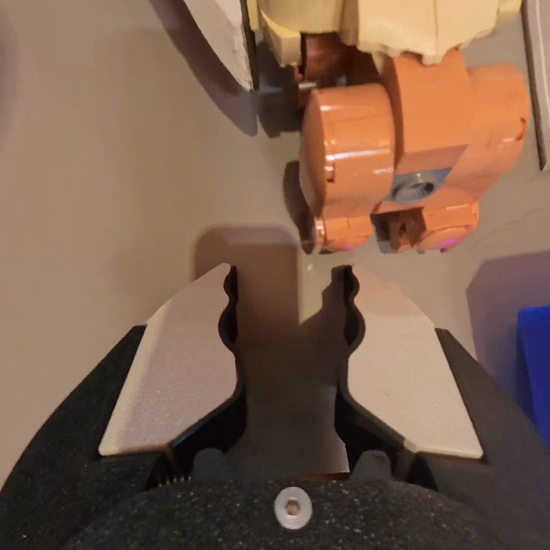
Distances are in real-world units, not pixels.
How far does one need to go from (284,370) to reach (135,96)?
0.149 metres

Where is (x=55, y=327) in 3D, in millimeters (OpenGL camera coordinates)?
(-100, -25, -150)

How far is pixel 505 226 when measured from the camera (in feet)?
0.474

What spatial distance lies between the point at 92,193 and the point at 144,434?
131 millimetres

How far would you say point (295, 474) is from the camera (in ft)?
0.447

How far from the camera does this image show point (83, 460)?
5.9cm

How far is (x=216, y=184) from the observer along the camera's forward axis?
15.4 cm

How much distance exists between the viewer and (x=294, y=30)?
0.294ft

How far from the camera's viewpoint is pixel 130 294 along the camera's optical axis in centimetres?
15.0

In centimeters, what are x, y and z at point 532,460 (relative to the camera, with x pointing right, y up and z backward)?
(5.0, -3.6, -5.6)

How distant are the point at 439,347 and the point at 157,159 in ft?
0.477

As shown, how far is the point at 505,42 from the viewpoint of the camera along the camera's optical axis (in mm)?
155

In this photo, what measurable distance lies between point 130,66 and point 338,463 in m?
0.211

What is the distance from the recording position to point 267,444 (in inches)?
5.45

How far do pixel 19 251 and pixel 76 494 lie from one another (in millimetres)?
139

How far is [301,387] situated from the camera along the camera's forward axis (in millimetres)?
141

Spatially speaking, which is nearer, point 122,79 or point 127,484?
point 127,484

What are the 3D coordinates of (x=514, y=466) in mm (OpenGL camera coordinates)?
(45, -36, -55)

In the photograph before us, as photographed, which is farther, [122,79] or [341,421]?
[122,79]

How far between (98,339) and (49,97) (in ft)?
0.390
